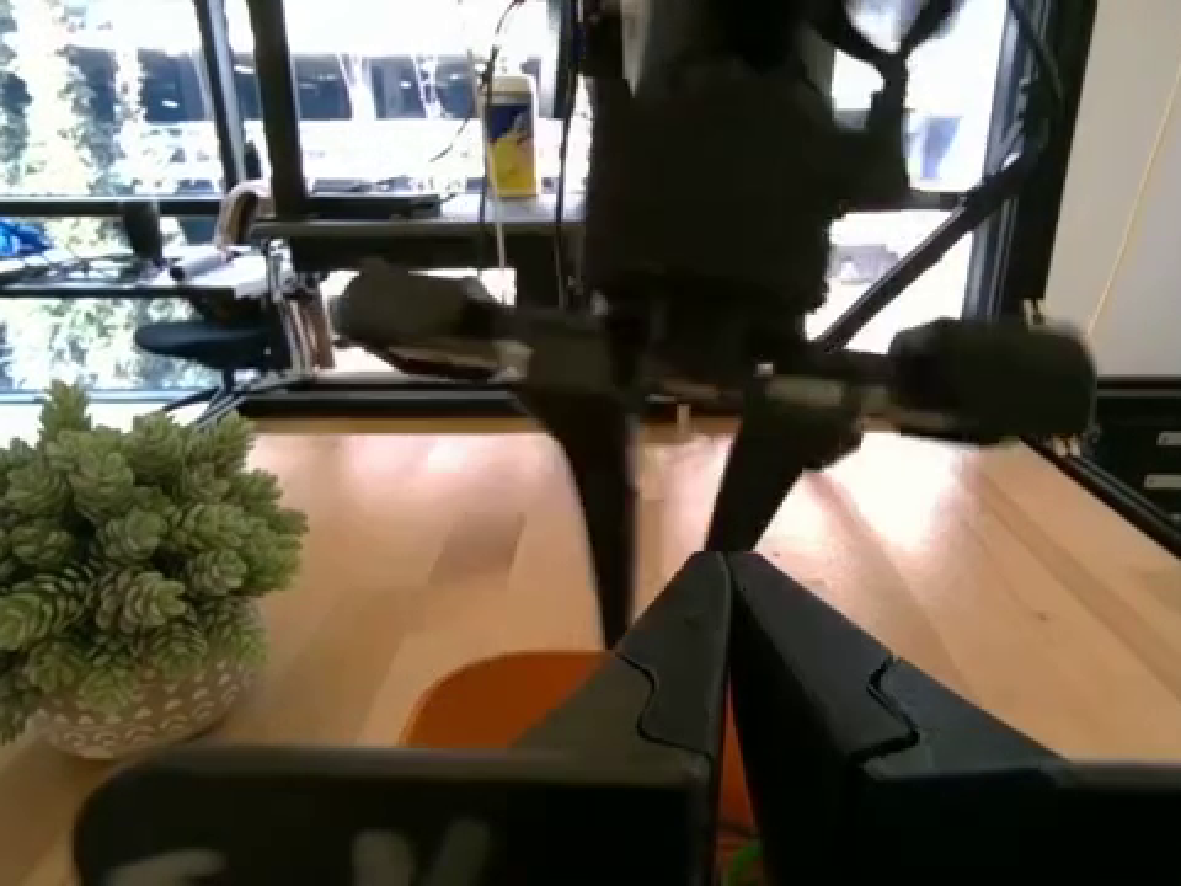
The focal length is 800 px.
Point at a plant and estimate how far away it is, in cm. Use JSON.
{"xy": [79, 552], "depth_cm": 28.2}
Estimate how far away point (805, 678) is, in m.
0.071
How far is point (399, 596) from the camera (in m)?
0.458
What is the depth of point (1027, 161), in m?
0.672
